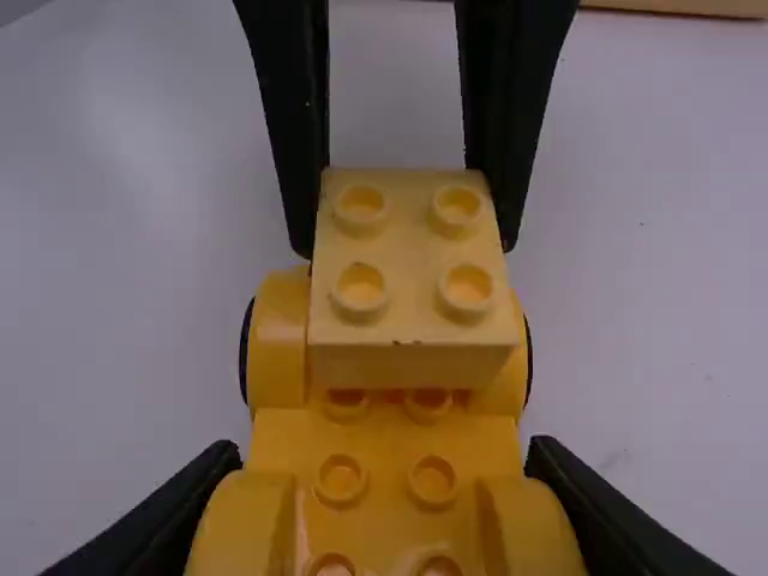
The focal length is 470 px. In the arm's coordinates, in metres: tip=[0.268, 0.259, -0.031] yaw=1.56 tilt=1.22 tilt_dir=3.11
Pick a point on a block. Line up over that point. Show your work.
Block: pixel (412, 311)
Going straight down, the gripper lands at: (388, 466)
Gap right in the picture ≈ 0.002 m
Gap up in the picture ≈ 0.010 m
Picture right, in the arm's axes = (cos(yaw), sin(yaw)) = (cos(1.56), sin(1.56)) = (0.011, 1.000)
Picture up, in the arm's axes = (-sin(yaw), cos(yaw)) = (-1.000, 0.011)
Move = gap right × picture right + gap up × picture up = 0.002 × (0.011, 1.000) + 0.010 × (-1.000, 0.011) = (-0.010, 0.002) m
New position = tip + move = (0.268, 0.259) + (-0.010, 0.002) = (0.258, 0.261) m
Length of the move = √((-0.010)² + 0.002²) = 0.010 m
Lined up to begin with (within 0.02 m)? 0.010 < 0.02, so yes
